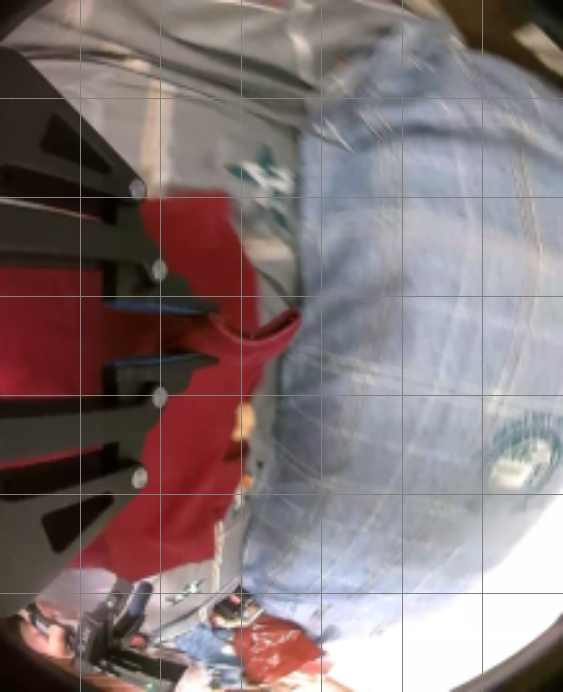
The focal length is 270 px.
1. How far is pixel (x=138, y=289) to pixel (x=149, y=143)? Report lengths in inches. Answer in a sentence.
I get 6.5 inches.
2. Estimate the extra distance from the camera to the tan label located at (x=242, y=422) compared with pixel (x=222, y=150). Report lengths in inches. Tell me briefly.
3.1 inches behind.
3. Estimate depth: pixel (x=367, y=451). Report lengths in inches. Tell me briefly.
Roughly 10.6 inches.
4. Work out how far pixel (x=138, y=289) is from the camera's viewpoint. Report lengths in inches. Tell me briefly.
Somewhere near 2.8 inches.
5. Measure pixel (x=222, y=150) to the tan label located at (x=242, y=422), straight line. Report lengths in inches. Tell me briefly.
About 10.7 inches.
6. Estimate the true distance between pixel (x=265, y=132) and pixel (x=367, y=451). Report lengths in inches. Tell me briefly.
14.3 inches
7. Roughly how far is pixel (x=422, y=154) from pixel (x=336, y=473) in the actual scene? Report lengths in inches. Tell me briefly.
Close to 14.6 inches.
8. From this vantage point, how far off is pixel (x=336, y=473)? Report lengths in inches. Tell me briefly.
Maybe 11.3 inches.
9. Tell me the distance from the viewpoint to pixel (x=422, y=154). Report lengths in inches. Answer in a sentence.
That's 7.8 inches.
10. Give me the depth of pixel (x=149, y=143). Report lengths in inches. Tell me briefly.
Around 5.8 inches.
